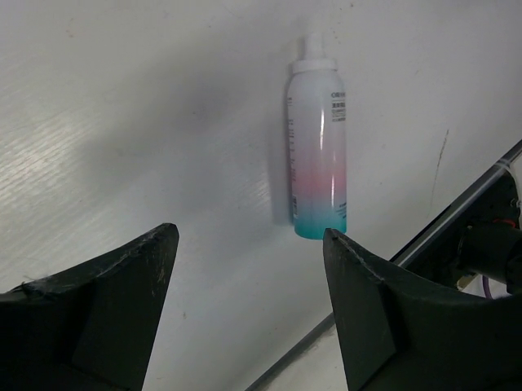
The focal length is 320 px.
Operator: From the camera's viewpoint, would 'go right of the tube at 318,155' be a good hint for finding the dark rail at 457,212? Return JSON.
Robot: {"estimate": "yes"}
Operator: Coming at the dark rail at 457,212 from the side nearest the gripper: is that from the left or right in the image? Return JSON.
Robot: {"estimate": "left"}
Operator: A robot reported the tube at 318,155 as the less distant object compared with the dark rail at 457,212. Was that report accurate? Return JSON.
Robot: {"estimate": "yes"}
